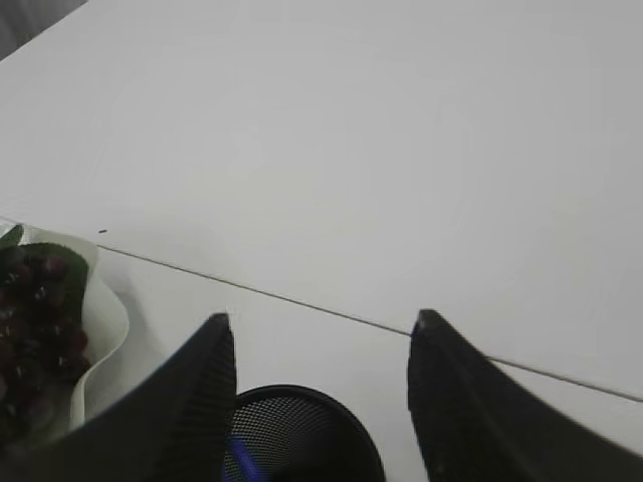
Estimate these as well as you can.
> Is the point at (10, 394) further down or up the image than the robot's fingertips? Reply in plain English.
In the image, the point at (10, 394) appears further down.
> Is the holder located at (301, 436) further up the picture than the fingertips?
No.
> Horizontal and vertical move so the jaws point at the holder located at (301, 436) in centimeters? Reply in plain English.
Adjust 0.6 centimetres left and 9.2 centimetres down.
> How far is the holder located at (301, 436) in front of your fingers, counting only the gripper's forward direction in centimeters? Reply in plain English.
Close to 5.0 centimetres.
